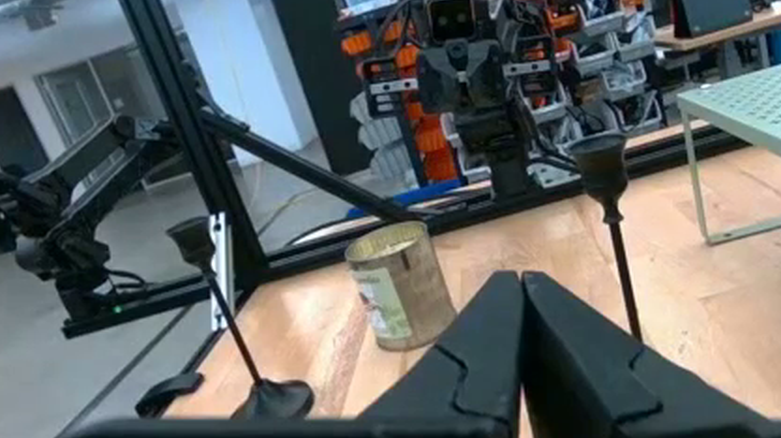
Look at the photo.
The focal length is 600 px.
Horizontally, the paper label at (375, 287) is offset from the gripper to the left.
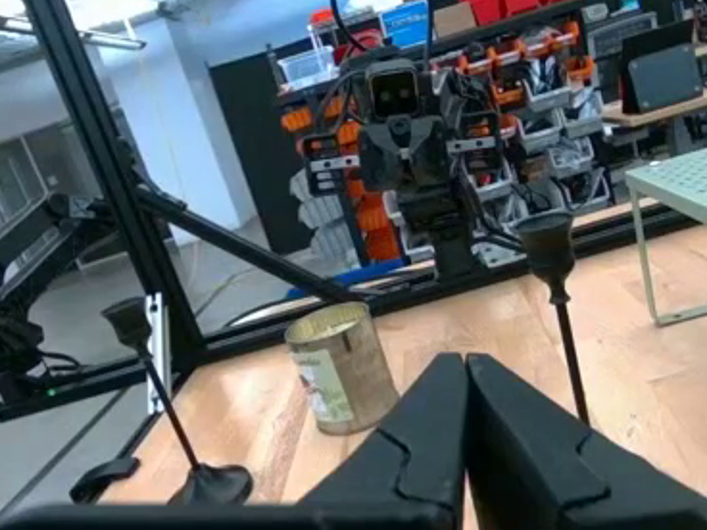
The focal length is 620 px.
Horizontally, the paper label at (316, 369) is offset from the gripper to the left.
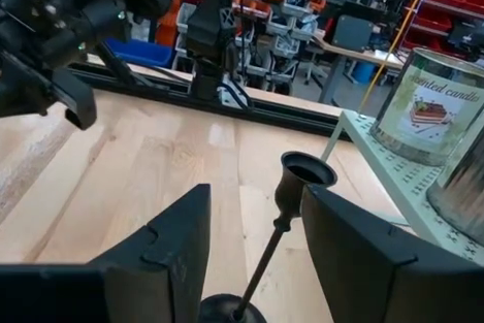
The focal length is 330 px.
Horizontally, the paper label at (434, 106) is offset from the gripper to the right.
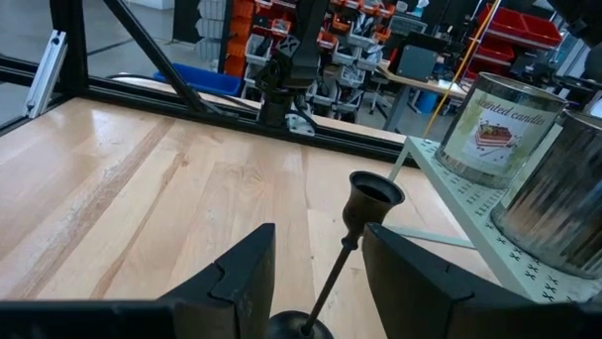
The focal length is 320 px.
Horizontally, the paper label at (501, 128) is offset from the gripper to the right.
